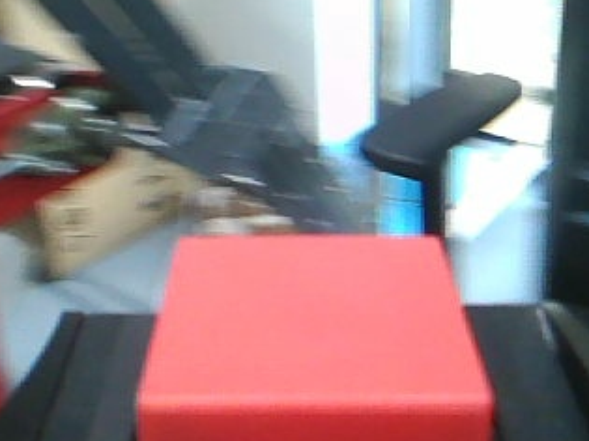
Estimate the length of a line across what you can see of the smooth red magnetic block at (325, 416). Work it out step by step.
Physical span ≈ 3.3 cm
Endpoints: (139, 416), (492, 416)
Span in pixels = 492 − 139 = 353 px
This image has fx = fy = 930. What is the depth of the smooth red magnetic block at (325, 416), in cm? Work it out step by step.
Depth = focal length × physical span ÷ span in pixels = 930 × 3.3 ÷ 353 = 8.7 cm
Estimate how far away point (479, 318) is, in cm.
10.9
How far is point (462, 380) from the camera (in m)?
0.09
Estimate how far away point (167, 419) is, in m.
0.09
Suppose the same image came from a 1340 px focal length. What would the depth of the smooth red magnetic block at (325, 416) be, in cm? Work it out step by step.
Depth = focal length × physical span ÷ span in pixels = 1340 × 3.3 ÷ 353 = 12.5 cm
